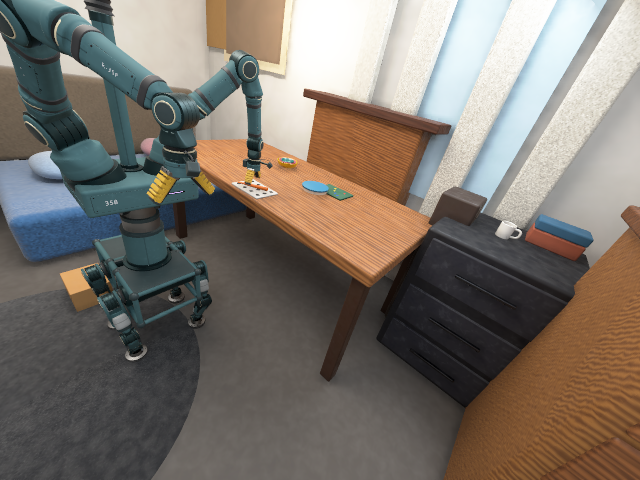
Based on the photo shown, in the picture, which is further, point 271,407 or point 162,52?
point 162,52

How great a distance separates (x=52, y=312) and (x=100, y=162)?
1164 mm

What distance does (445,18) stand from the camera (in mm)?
1441

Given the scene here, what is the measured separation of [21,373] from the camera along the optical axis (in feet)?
3.81

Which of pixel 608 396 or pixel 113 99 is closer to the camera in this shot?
pixel 608 396

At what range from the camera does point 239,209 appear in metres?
2.74

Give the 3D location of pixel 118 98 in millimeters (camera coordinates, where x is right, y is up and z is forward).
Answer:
(-688, 483, 878)

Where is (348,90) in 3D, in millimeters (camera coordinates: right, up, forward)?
(228, 1195, 2054)

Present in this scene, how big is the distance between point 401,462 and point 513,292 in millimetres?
912

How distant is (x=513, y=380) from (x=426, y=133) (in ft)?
4.56

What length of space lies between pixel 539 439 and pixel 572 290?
2.021ft

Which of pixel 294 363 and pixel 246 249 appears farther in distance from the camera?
pixel 246 249

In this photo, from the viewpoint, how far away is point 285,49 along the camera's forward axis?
227.6 cm

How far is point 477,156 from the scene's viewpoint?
62.63 inches

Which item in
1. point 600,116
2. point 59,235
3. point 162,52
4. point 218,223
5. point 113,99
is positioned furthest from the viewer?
point 162,52

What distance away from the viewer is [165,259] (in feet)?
4.05

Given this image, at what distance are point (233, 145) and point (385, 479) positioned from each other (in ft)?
7.41

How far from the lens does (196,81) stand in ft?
10.06

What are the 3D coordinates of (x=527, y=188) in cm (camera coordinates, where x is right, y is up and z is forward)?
(115.3, 28.6, 142.8)

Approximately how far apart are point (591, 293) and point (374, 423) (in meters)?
1.06

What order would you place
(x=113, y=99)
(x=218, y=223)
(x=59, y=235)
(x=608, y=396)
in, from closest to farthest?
(x=608, y=396) < (x=113, y=99) < (x=59, y=235) < (x=218, y=223)

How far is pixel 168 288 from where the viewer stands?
1.25 meters

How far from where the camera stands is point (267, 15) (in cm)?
227.6
